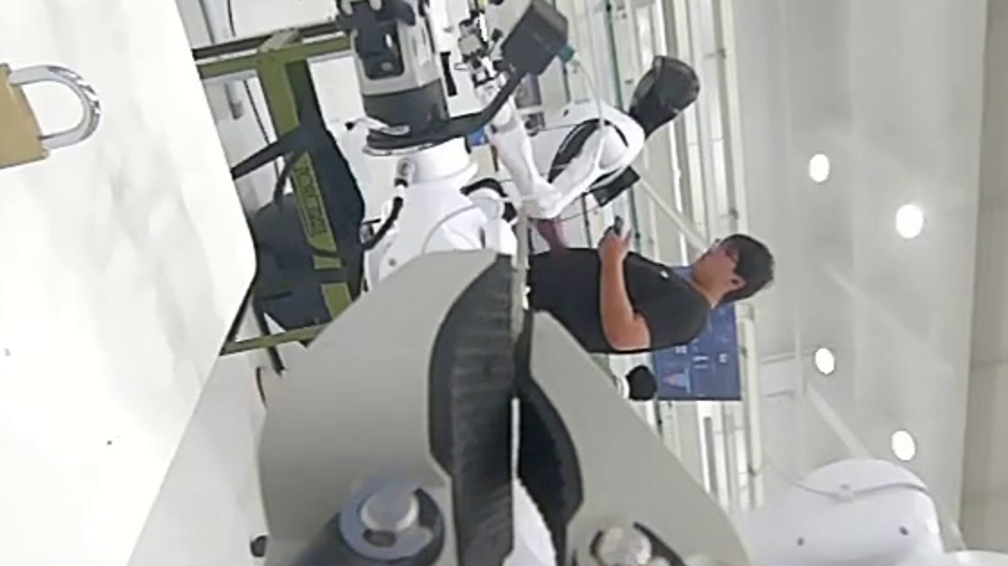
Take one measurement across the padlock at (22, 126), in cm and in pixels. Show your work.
Physical size ≈ 4.2 cm
Edges: (9, 67), (31, 162)
Apparent size = √((31 − 9)² + (162 − 67)²) = 98 px
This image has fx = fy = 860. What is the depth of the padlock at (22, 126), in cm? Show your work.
Distance = focal length × physical size ÷ apparent size = 860 × 4.2 ÷ 98 = 36.9 cm
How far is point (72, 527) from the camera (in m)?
0.414
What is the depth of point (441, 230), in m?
0.577
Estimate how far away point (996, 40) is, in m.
3.951
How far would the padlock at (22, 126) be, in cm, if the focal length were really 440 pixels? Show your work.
Distance = focal length × physical size ÷ apparent size = 440 × 4.2 ÷ 98 = 18.9 cm
